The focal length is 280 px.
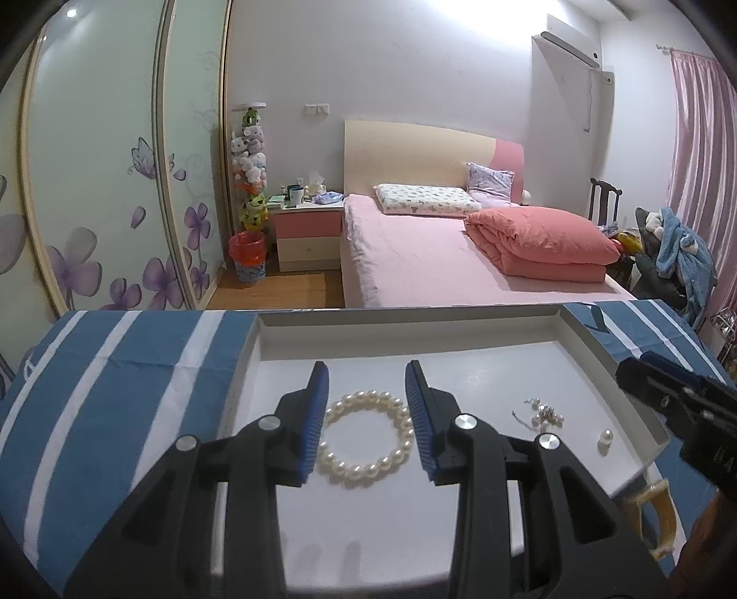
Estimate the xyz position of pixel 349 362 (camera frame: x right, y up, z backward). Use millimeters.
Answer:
(-15, -53, -236)

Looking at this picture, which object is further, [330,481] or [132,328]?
[132,328]

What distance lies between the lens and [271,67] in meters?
1.410

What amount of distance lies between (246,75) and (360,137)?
1.005 metres

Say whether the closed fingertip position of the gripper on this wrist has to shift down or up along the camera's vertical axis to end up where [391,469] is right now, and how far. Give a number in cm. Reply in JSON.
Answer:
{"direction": "down", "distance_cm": 7.2}

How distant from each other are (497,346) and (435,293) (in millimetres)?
706

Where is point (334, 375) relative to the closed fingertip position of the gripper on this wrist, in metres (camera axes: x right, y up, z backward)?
(-0.027, -0.026, -0.093)

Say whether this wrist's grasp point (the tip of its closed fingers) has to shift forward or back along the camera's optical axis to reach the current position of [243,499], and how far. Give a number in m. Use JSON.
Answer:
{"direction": "back", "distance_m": 0.083}

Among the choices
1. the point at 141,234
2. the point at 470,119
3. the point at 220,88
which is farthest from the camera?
the point at 470,119

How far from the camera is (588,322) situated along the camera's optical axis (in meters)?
0.301

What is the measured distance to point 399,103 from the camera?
1683 millimetres

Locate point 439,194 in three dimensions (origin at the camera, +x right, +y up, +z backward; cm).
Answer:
(47.5, 70.5, -174.9)

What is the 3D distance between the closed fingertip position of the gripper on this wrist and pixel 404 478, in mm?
82

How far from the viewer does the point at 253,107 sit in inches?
57.11

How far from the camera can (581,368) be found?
227 millimetres

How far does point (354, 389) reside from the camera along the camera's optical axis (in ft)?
0.695

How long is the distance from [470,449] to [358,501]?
11.0 centimetres

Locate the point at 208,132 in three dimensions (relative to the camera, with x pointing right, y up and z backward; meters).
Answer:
(-1.031, 1.086, -1.386)

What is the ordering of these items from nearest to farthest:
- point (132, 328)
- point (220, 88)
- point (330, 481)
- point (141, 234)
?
1. point (330, 481)
2. point (132, 328)
3. point (141, 234)
4. point (220, 88)

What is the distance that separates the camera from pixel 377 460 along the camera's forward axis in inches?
6.16

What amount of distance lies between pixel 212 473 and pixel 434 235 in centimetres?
145.0

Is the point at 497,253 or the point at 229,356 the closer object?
the point at 229,356

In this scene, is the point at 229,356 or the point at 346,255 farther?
the point at 346,255

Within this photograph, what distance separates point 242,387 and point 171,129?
4.844ft

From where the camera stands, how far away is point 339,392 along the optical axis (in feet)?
0.683

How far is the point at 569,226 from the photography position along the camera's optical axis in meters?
1.021

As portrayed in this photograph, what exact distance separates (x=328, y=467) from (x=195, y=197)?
170.2cm
